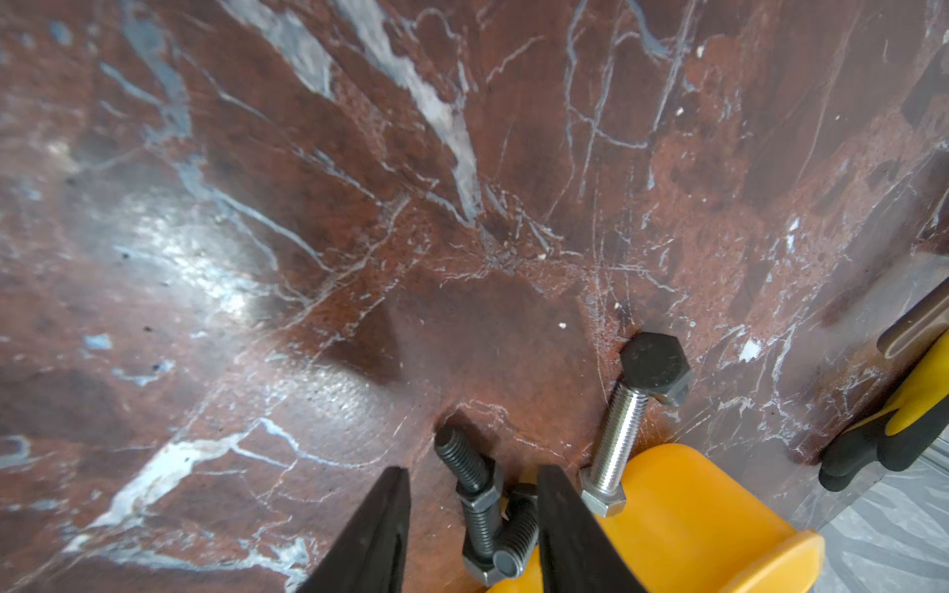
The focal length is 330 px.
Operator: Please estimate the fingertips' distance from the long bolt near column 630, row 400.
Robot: Around 8.8 cm
